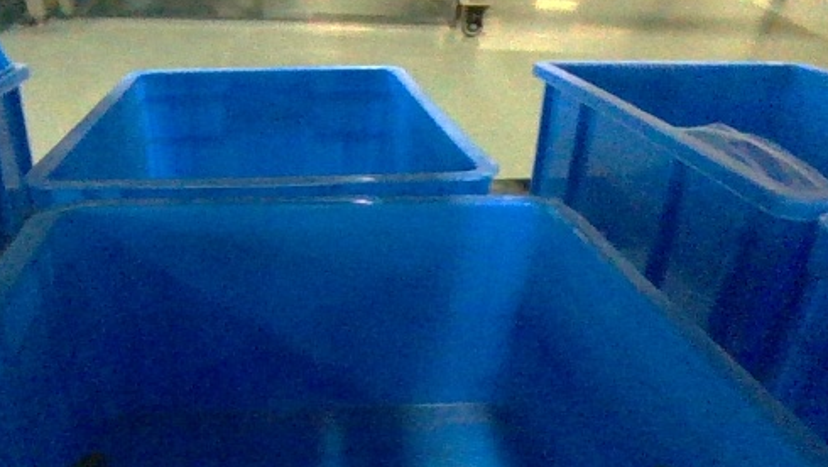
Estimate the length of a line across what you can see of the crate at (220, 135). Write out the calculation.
Physical size: about 32.1 cm
Edge pixels: (61, 140), (457, 128)
Size in the image = sqrt((457 - 61)^2 + (140 - 128)^2) = 396 px
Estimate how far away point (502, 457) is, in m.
0.444
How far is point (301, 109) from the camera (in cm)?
81.5
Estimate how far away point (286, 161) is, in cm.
84.5
